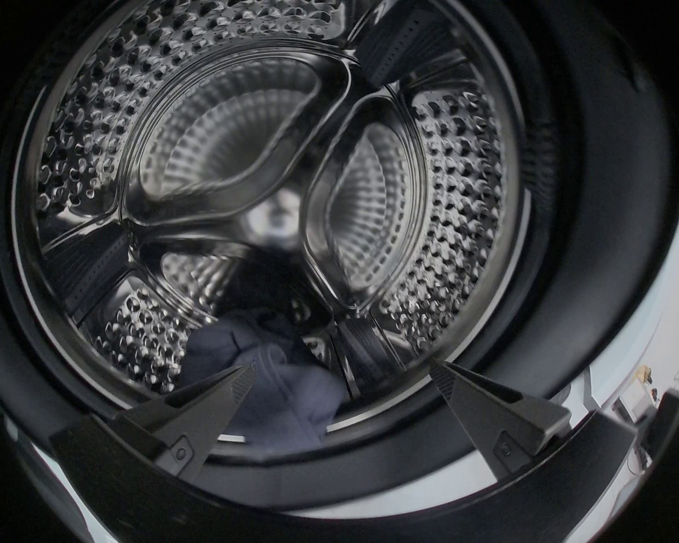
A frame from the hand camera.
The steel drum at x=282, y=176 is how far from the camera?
The camera is 20.8 cm from the steel drum at x=282, y=176.
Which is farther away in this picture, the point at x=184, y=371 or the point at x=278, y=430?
The point at x=184, y=371 is the farther one.
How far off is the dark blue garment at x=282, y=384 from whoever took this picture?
That's 14.9 cm.
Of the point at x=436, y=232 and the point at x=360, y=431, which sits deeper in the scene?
The point at x=436, y=232, by depth.
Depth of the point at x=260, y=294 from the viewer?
30.2 cm from the camera.
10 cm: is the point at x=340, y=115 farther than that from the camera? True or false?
True
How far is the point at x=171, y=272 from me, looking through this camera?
Its depth is about 24.0 cm.
